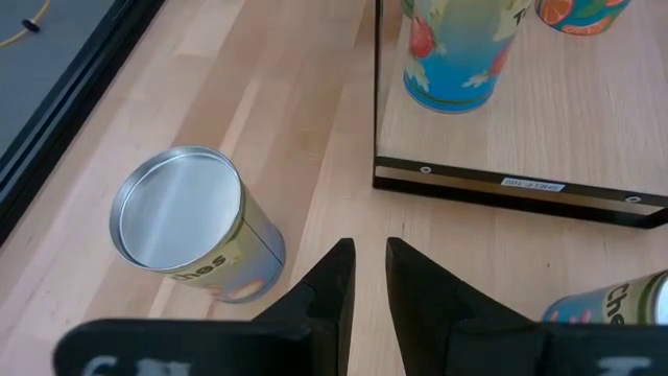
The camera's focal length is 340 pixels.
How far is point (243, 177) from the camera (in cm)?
28.4
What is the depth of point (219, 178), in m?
0.173
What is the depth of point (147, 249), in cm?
16.1
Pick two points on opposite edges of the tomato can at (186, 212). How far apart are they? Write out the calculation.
Real size ≈ 11.0 cm
Opposite edges: (121, 187), (284, 251)
Apparent size = √((284 - 121)² + (251 - 187)²) = 175 px
